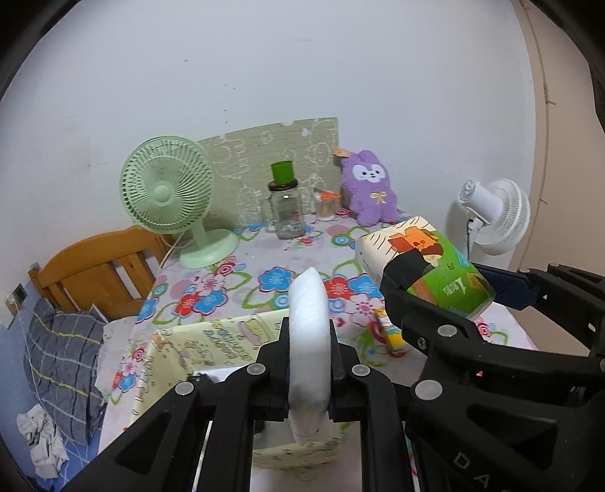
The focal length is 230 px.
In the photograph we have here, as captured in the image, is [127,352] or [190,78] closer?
[127,352]

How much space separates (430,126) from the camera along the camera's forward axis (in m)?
0.593

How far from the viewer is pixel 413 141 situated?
0.618 metres

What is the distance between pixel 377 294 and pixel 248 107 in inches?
21.94

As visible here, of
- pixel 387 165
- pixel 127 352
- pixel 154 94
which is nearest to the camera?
pixel 127 352

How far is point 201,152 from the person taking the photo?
1.252ft

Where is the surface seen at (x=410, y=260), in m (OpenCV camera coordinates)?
(0.055, -0.002, 0.113)

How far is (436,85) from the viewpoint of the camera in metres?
0.504

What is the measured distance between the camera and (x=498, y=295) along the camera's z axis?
95 millimetres

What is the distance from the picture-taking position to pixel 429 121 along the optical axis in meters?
0.580

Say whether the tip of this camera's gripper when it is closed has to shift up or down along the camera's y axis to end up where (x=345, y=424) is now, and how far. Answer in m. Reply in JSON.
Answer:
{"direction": "down", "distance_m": 0.149}

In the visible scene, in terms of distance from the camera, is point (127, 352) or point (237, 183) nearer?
point (127, 352)

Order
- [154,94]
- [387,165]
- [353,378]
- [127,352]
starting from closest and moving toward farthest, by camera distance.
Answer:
[353,378] → [127,352] → [154,94] → [387,165]

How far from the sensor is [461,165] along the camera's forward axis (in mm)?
680

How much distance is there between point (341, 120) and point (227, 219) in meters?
0.448

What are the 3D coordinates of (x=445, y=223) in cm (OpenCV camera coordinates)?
(56.9, -16.6, 81.4)

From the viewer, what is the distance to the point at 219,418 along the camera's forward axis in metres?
0.051

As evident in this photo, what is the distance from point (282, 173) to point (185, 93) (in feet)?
1.236

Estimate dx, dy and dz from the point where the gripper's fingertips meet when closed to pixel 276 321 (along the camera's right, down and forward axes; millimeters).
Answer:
(-31, 28, 120)

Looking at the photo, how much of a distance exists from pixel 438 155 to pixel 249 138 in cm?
62.4

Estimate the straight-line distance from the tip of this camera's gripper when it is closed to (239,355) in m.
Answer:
0.181

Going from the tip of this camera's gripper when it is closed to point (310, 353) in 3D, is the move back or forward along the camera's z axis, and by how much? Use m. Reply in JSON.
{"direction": "back", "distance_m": 0.046}

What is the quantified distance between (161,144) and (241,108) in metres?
0.273

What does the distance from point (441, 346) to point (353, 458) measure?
0.719ft

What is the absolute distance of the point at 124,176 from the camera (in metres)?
0.341

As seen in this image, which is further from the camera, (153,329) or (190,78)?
(190,78)

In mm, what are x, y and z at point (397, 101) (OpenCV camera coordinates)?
(282, -496, 539)
